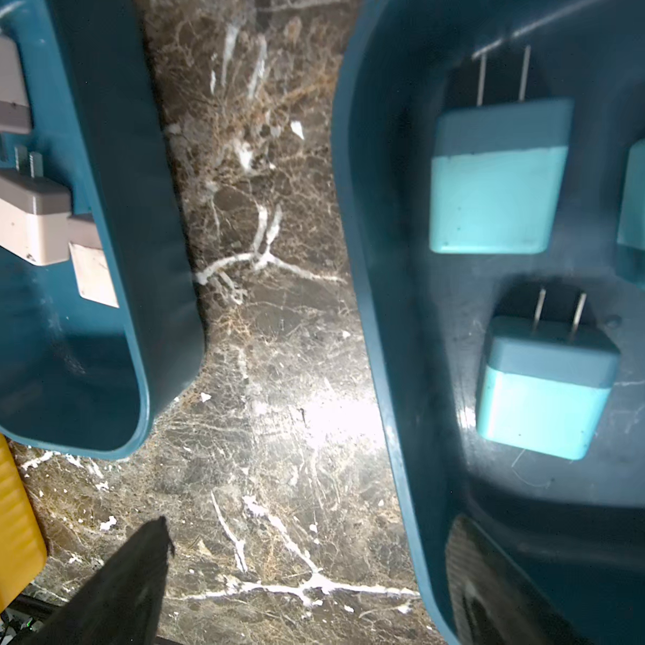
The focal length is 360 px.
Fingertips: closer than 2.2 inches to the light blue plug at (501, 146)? No.
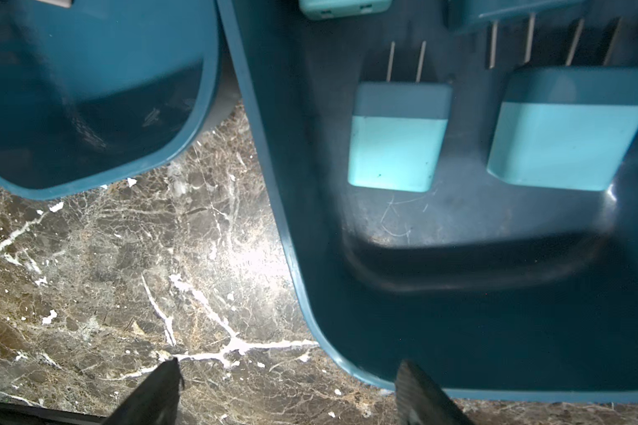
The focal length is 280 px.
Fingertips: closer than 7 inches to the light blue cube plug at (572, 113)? Yes.
